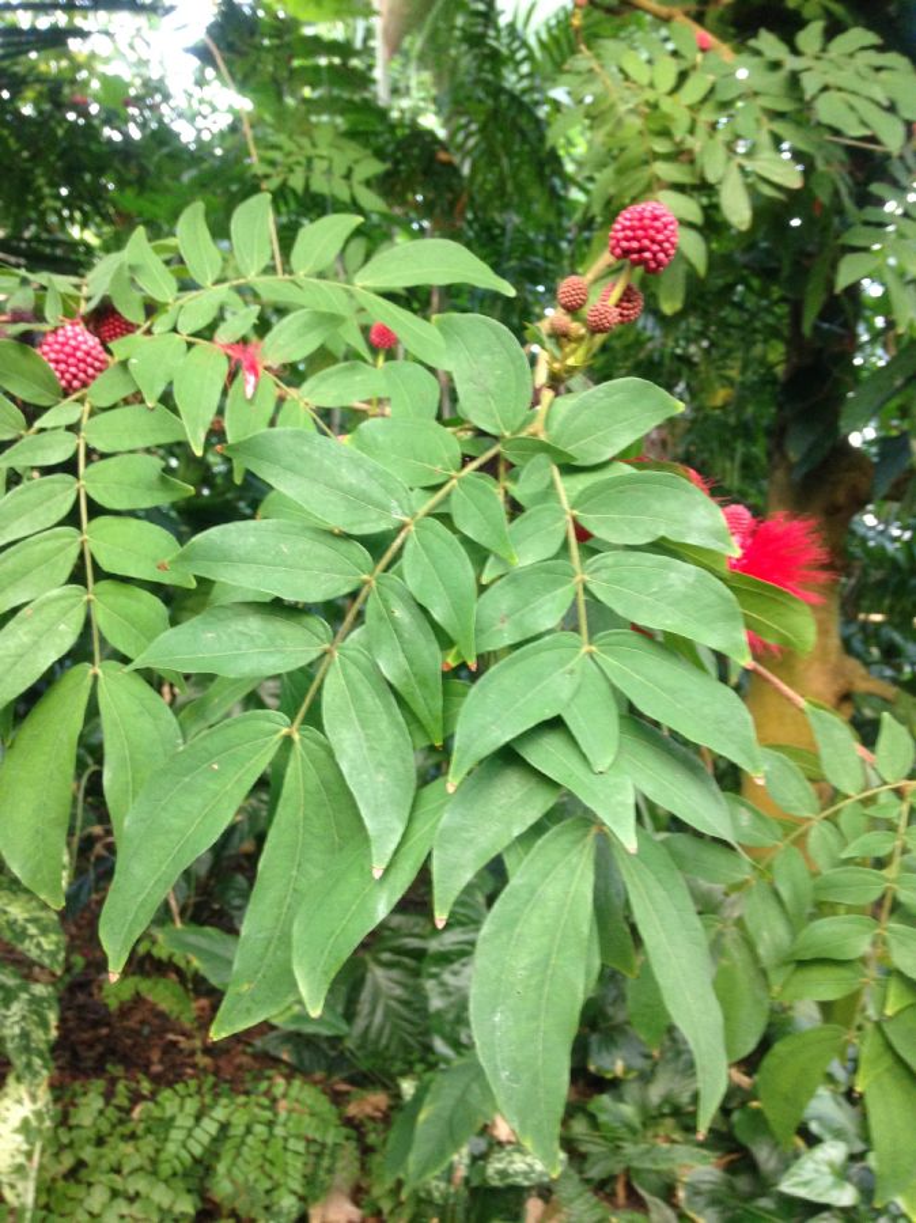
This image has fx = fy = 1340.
For this image, determine the depth of the red powderpuff flower at <779, 556>. Somewhere near 46.0 cm.
For this image, determine the depth of the green leaflet at <536, 984>. Somewhere near 29.9 cm.
For this image, determine the depth of the green stem at <84, 536>. Somewhere near 38.0 cm.
For this image, determine the depth of the plant stem at <374, 575>. Somewhere near 35.3 cm.
